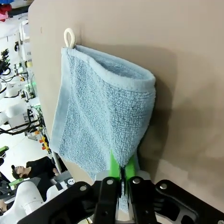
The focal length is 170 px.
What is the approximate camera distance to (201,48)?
0.282 ft

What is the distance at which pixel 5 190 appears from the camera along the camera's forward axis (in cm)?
36.6

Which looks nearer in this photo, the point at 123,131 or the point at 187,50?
the point at 187,50

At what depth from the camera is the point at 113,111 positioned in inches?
4.77

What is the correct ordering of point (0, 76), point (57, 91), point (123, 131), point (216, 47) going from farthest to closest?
point (0, 76)
point (57, 91)
point (123, 131)
point (216, 47)

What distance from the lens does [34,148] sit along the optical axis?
386.2 centimetres

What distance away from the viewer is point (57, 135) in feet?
0.83

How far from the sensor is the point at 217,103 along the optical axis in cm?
8.8

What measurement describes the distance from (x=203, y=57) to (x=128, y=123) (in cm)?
6.5

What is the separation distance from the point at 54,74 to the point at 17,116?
1.74 metres

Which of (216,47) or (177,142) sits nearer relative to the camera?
(216,47)

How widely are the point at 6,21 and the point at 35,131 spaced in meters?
3.20

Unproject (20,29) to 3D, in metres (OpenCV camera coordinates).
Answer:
(-1.042, -0.942, 1.597)

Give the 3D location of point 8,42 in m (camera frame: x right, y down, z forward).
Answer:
(-2.734, -1.830, 3.702)

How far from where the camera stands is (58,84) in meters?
0.36

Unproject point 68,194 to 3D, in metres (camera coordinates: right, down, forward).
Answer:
(-0.025, 0.047, 0.089)

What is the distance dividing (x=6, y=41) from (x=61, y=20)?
4.70 meters

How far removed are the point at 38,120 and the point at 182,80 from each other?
7.599ft

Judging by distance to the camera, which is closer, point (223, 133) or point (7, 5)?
point (223, 133)

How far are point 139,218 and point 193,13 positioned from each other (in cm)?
11.6

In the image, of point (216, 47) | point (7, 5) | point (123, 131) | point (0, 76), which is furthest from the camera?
point (7, 5)

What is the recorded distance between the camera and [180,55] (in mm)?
101

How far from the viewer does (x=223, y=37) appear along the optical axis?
72 mm
